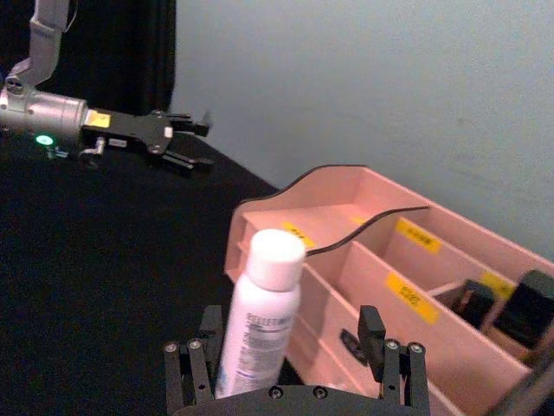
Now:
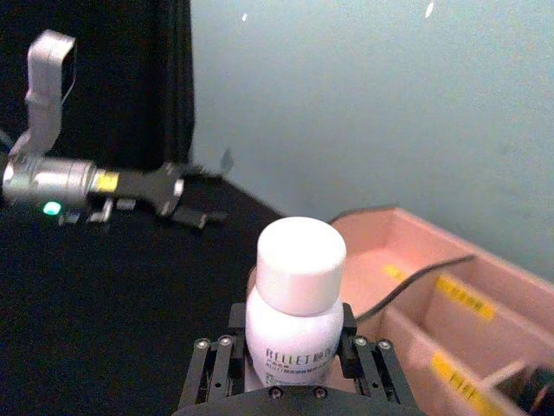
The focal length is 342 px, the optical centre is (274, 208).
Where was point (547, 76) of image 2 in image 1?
[503, 55]
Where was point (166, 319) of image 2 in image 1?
[152, 252]
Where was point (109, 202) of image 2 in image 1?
[101, 140]
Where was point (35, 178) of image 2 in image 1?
[30, 108]
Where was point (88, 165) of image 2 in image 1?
[82, 101]
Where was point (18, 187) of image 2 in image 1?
[13, 114]
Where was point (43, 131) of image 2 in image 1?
[42, 61]
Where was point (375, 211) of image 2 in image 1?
[348, 166]
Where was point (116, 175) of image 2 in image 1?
[108, 115]
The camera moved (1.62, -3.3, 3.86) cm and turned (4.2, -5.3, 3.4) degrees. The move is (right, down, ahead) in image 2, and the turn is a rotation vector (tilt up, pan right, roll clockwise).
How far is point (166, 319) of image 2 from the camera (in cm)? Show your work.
In image 1: (152, 252)
Lens distortion: small
Without the rotation = (152, 252) rotated by (-4.2, 5.3, -3.4) degrees = (189, 282)
Shift in y = 282 - 319 = -37 px
Pixels from centre = 282 - 208 = 74 px
Depth = (focal length · move down - pixels from centre · move ahead) / shift = (342 · (-3.3) - 74 · 3.86) / (-37) = (-1128.6 - 285.64) / (-37) = -1414.24 / (-37) = 38.2 cm
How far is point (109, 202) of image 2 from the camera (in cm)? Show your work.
In image 1: (101, 140)
Lens distortion: small
Without the rotation = (101, 140) rotated by (-4.2, 5.3, -3.4) degrees = (138, 177)
Shift in x = 138 - 109 = 29 px
Pixels from centre = 138 - 274 = -136 px
Depth = (focal length · move right - pixels from centre · move ahead) / shift = (342 · 1.62 - (-136) · 3.86) / 29 = (554.04 - (-524.96)) / 29 = 1079 / 29 = 37.2 cm
